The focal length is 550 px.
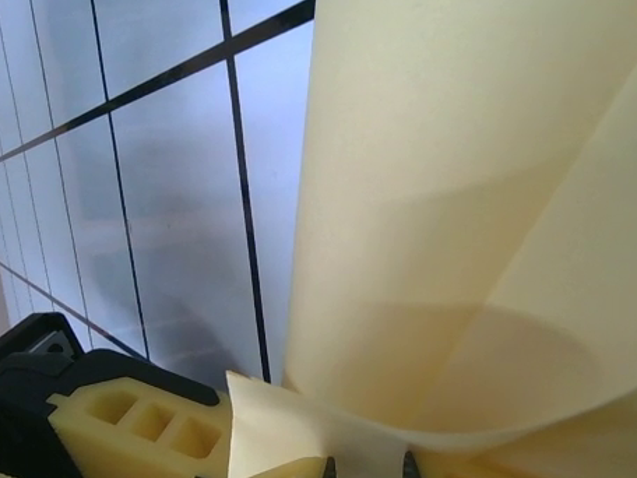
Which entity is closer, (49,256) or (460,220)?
(460,220)

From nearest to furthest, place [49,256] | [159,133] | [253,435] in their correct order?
1. [253,435]
2. [159,133]
3. [49,256]

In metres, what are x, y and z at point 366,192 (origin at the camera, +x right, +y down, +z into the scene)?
(0.008, -0.008, 0.095)

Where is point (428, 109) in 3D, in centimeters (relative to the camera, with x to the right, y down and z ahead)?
(1.6, -1.9, 8.2)

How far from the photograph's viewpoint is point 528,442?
7.3cm

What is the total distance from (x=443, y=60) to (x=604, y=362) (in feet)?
0.15

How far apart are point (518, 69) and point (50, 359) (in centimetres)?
13.6

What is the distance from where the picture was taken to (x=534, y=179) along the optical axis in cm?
6.9

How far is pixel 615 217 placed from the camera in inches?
2.38

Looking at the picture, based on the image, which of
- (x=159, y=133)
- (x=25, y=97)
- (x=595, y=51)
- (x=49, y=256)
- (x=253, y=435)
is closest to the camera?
(x=595, y=51)

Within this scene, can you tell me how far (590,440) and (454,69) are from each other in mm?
53

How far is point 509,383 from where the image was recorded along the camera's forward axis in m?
0.07

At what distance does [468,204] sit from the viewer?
0.08 meters

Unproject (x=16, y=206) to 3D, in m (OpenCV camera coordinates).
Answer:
(-0.236, -0.025, 0.451)

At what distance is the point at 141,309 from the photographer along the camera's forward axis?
22.0cm

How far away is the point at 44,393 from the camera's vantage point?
5.44 inches

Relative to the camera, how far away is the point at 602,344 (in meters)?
0.06

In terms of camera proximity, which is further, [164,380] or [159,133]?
[159,133]

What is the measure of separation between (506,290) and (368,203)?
0.098 feet

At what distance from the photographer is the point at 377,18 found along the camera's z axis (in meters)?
0.09

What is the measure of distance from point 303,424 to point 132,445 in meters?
0.05

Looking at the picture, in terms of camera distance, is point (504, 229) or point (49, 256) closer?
point (504, 229)

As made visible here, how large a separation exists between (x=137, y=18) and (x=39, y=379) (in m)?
0.11
